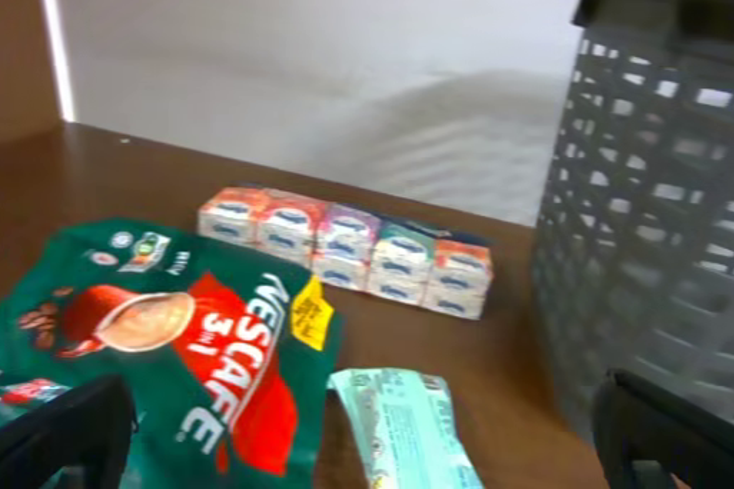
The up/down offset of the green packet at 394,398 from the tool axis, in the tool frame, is 141 millimeters down.
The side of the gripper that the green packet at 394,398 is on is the right.
